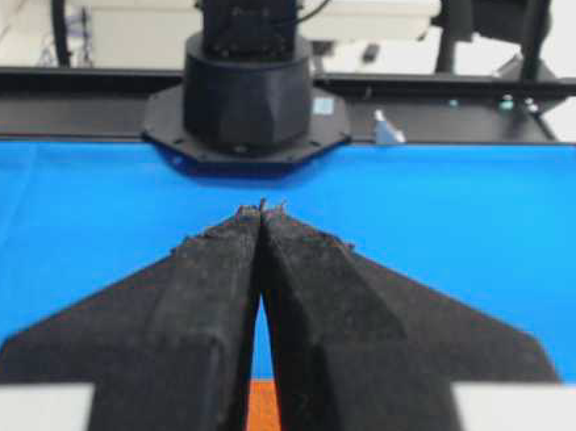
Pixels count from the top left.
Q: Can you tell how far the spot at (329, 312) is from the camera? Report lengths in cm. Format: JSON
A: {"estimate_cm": 9.4}
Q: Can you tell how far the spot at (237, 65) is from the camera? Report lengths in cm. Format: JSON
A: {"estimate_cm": 74.2}
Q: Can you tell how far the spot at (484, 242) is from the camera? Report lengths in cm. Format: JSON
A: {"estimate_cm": 71.1}
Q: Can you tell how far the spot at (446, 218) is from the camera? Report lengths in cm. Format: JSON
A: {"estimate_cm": 73.8}
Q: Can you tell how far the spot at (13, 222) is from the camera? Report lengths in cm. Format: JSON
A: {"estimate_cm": 70.6}
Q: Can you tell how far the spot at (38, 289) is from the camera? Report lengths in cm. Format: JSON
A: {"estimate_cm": 62.8}
